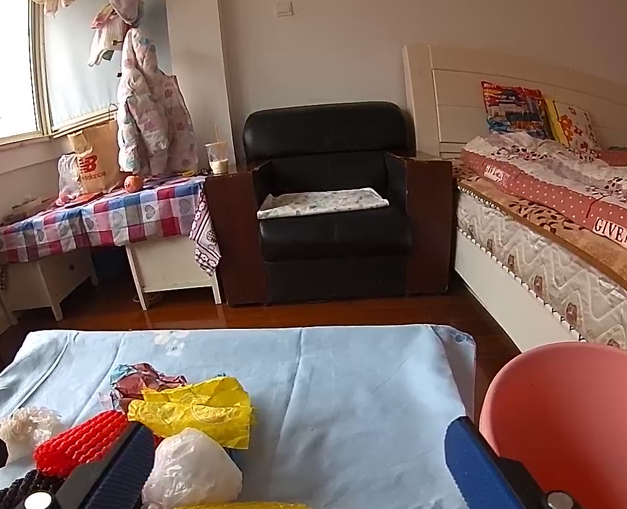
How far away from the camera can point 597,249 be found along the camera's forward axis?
603mm

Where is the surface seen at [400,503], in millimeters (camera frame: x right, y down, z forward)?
(56, 151, 194)

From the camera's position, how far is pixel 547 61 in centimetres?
174.8

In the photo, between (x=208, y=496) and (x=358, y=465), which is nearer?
(x=208, y=496)

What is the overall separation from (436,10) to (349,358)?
7.007 ft

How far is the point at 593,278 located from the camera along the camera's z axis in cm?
61.2

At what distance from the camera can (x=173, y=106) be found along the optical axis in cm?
169.9

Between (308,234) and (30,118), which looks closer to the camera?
(308,234)

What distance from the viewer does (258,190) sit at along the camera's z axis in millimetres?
1416

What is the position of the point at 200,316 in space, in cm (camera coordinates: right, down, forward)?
(-46.2, 24.5, 148.7)

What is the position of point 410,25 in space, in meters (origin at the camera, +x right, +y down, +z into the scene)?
(0.528, -1.282, 1.768)

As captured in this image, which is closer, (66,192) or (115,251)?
(66,192)

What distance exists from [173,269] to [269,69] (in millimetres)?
1172

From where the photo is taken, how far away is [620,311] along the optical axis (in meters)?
0.521

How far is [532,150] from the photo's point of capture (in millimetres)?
1284

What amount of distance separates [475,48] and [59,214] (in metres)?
2.256

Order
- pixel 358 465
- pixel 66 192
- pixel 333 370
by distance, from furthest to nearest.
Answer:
pixel 66 192 → pixel 333 370 → pixel 358 465

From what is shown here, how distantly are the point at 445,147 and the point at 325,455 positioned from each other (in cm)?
186.8

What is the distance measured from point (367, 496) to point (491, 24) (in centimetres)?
235.7

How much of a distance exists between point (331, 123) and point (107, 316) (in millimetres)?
1413

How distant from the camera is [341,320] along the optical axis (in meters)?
1.364

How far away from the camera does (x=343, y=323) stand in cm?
134.3

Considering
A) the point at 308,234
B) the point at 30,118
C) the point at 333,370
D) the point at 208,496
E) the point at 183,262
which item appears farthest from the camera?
the point at 30,118
